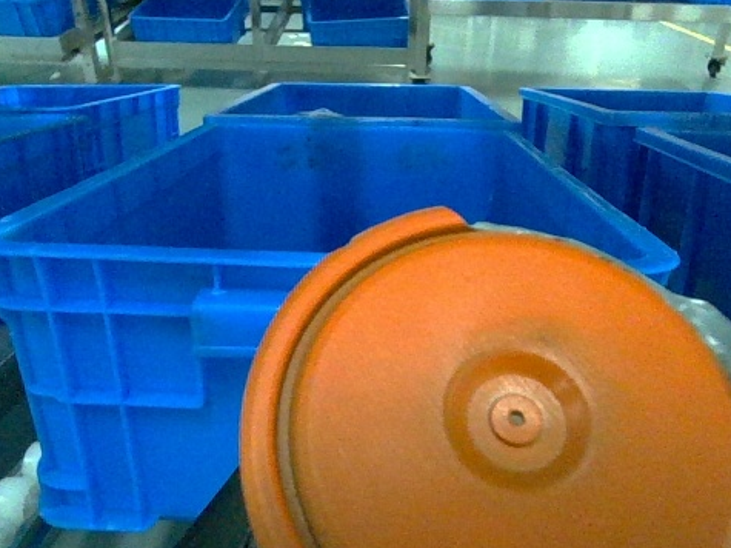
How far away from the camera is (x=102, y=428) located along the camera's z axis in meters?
0.309

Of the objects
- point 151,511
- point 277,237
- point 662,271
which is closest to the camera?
point 662,271

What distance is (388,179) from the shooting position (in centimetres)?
67.0

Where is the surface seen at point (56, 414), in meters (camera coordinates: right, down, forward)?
(-0.157, 0.072, 0.308)

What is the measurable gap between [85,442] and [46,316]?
0.072 metres

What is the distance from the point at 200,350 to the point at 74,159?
51.0cm

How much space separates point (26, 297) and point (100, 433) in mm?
78

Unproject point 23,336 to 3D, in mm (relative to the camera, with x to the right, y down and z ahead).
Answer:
(-164, 30, 293)

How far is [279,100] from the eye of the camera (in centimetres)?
102.2

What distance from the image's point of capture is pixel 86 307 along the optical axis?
0.277m

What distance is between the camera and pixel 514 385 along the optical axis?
70 mm

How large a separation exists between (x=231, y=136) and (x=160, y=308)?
425 millimetres

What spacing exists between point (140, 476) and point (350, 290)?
0.956ft

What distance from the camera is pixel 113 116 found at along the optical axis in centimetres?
85.0

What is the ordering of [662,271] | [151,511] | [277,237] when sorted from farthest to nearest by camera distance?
[277,237]
[151,511]
[662,271]

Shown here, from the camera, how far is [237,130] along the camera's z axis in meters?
0.661

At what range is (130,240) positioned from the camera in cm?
43.5

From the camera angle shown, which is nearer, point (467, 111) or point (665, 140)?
point (665, 140)

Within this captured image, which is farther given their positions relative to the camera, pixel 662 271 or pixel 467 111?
pixel 467 111

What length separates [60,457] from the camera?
0.318 m

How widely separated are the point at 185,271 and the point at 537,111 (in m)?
0.796

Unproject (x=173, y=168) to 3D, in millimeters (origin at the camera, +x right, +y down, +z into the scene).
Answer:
(-162, -88, 520)

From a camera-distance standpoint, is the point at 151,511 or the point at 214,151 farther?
the point at 214,151
